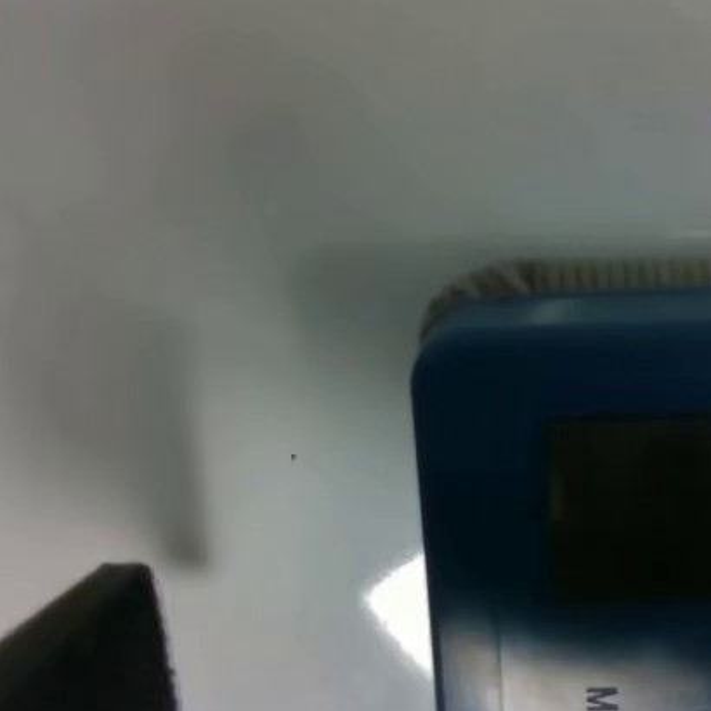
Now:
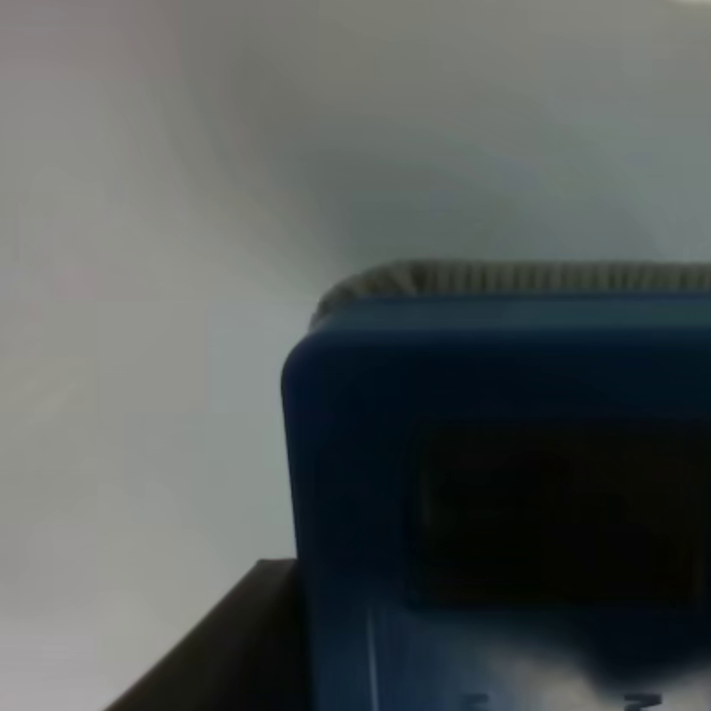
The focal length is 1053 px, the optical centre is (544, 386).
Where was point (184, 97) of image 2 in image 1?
out of view
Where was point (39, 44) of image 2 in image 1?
out of view
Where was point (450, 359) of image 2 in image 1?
moved
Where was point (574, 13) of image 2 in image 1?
out of view
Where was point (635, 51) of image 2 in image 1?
out of view
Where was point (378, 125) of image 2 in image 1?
out of view
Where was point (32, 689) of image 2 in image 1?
out of view
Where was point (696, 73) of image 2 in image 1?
out of view
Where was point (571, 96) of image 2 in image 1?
out of view
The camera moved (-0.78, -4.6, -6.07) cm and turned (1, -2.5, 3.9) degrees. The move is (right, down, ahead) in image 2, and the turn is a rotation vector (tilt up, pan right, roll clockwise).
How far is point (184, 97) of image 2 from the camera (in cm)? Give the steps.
Match in image 1: out of view, so can't triangulate
Depth: about 16.3 cm
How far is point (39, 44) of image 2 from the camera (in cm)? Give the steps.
Match in image 1: out of view, so can't triangulate
Depth: about 16.2 cm
